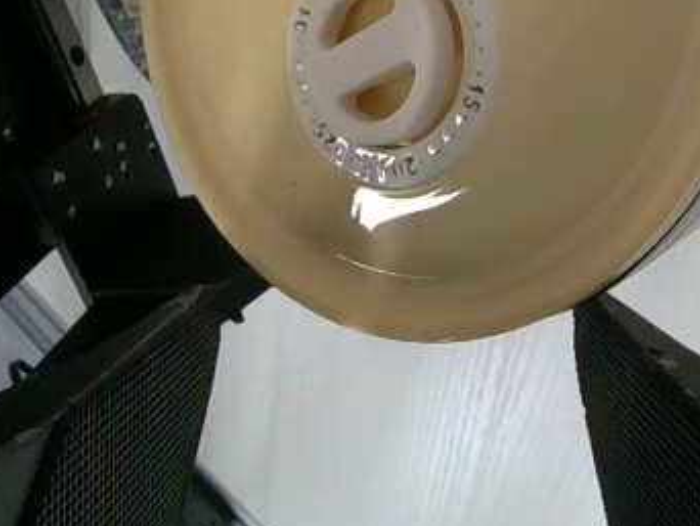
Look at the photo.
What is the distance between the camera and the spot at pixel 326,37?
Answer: About 137 mm.
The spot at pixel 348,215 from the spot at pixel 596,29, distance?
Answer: They're about 56 mm apart.
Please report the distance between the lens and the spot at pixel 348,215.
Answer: The camera is 144 mm from the spot at pixel 348,215.
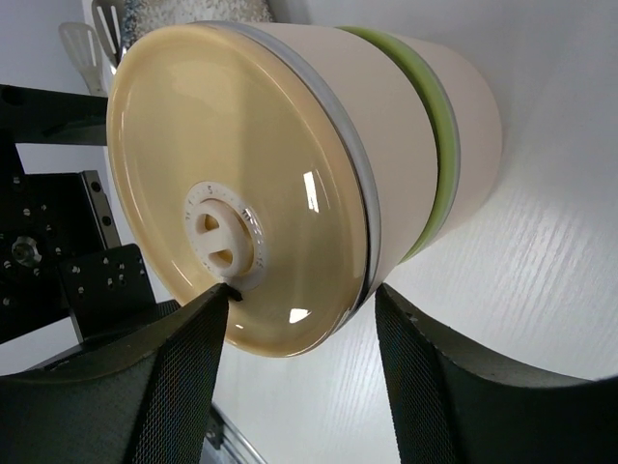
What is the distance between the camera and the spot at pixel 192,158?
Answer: About 122 mm.
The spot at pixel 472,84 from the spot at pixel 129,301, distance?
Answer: They're about 208 mm apart.
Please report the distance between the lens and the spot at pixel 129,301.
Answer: The camera is 211 mm from the spot at pixel 129,301.
